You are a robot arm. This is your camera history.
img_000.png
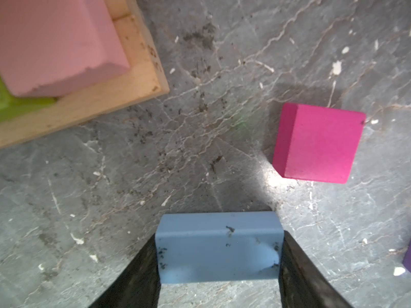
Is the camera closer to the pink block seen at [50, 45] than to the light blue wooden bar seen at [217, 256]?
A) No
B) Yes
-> B
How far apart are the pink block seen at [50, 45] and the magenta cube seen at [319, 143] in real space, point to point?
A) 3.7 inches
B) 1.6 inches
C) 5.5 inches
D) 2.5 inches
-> A
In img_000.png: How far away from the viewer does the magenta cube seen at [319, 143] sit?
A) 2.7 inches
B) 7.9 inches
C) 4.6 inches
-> A
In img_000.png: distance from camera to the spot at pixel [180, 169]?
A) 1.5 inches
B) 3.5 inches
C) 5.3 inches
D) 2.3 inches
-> B
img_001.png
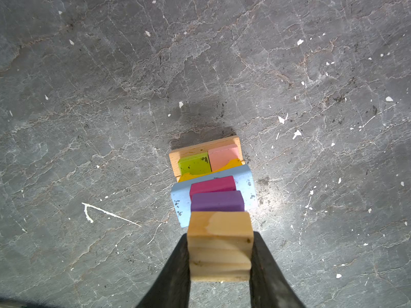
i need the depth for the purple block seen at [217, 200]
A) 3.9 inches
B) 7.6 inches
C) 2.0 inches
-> A
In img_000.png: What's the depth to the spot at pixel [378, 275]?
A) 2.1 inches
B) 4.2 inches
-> B
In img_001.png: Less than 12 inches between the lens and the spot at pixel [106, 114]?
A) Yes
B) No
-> A
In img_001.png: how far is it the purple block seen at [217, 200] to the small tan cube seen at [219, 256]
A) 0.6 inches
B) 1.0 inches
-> B
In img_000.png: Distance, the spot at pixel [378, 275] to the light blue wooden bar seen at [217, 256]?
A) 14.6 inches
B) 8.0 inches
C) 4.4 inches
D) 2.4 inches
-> C
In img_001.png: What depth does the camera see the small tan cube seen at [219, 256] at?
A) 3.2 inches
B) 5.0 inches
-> A
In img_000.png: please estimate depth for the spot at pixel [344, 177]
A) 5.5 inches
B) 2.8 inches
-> B
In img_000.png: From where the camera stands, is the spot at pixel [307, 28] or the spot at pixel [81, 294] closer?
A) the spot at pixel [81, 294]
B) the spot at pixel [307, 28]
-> B
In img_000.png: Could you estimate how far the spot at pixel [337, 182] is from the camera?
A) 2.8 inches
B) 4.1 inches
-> A
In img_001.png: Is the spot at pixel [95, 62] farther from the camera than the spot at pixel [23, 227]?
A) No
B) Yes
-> A
